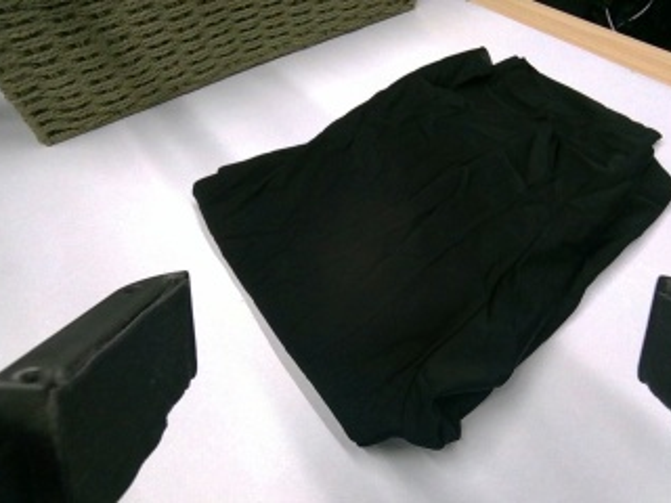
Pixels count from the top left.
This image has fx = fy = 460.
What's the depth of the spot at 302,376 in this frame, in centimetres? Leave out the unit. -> 22
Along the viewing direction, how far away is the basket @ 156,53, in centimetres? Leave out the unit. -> 38
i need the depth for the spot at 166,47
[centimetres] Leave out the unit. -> 38
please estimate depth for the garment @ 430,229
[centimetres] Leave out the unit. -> 26
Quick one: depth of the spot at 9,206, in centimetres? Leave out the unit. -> 33
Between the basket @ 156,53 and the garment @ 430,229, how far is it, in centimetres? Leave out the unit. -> 27
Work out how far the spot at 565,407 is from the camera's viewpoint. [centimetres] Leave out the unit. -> 20
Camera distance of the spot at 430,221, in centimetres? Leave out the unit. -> 26
